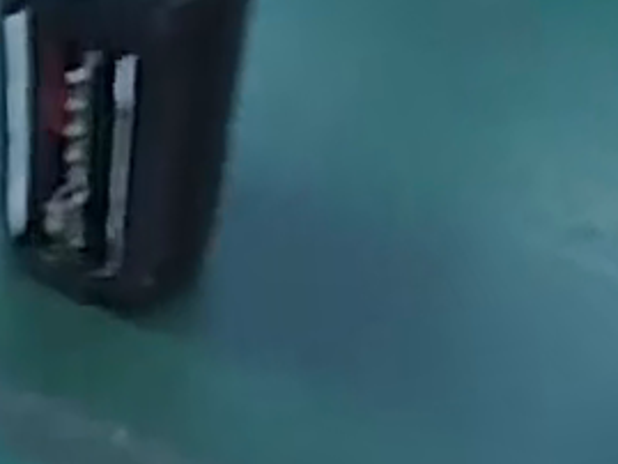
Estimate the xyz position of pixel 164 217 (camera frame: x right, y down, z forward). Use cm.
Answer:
(-4.0, -0.4, 45.1)

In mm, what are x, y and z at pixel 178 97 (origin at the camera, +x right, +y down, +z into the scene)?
(-33, -34, 418)

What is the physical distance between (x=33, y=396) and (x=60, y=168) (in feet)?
0.220

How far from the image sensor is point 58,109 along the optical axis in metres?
0.409

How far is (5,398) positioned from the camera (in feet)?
1.470

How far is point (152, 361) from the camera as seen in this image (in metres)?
0.474

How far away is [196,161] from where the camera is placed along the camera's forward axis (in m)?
0.450

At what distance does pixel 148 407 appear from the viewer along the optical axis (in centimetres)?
46.3

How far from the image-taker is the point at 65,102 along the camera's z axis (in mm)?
405

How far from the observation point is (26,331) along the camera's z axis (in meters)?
0.465

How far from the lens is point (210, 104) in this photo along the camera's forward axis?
43.3 centimetres

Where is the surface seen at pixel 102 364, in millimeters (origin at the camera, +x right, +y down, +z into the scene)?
(-59, 38, 467)

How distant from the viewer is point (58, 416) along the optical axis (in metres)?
0.450
